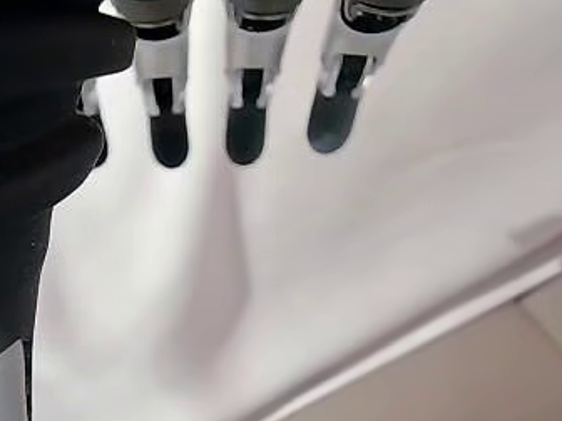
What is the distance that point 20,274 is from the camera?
0.060m

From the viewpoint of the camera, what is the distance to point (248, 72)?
0.501 feet

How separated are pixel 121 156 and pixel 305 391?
18.7cm

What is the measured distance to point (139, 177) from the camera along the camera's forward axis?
25.0 cm

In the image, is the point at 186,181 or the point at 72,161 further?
the point at 186,181

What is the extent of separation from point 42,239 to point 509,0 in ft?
0.819

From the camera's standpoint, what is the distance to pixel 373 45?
0.145m

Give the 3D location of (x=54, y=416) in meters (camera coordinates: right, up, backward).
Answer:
(-0.129, -0.118, -0.275)

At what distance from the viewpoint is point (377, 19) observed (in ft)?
0.431

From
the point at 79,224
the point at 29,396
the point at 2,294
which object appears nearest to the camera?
the point at 2,294

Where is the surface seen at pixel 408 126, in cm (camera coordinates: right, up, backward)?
(5.7, 3.8, -27.4)

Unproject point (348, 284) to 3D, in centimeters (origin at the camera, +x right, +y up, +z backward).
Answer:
(3.7, -4.1, -30.3)

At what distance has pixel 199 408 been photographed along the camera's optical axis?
0.308m

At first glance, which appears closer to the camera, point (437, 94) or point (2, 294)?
point (2, 294)

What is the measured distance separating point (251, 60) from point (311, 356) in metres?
0.214

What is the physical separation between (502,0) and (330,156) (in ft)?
0.296

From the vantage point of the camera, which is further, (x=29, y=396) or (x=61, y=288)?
(x=61, y=288)

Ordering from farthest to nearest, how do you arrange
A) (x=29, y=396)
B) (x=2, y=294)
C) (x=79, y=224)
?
(x=79, y=224) → (x=29, y=396) → (x=2, y=294)

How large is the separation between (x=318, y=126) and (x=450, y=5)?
11.0 centimetres

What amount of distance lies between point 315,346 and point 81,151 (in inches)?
10.69

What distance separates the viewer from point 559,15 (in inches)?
10.68

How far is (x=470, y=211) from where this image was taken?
303 millimetres

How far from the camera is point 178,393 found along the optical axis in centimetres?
29.7
